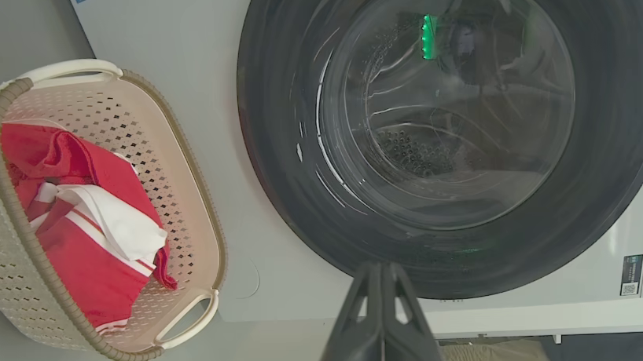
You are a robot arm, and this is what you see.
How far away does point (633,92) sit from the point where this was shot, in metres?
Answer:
0.332m.
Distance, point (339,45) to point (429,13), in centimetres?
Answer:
9.7cm.
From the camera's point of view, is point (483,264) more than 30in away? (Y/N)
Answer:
N.
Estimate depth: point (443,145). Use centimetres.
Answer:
44.2cm.
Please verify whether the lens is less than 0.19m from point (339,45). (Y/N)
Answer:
N.
